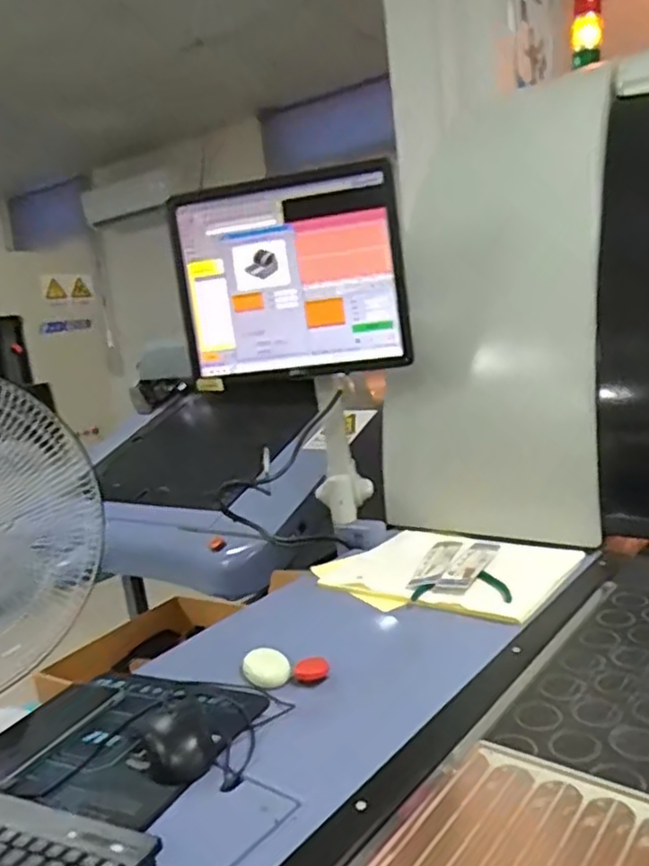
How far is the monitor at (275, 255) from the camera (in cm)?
108.8
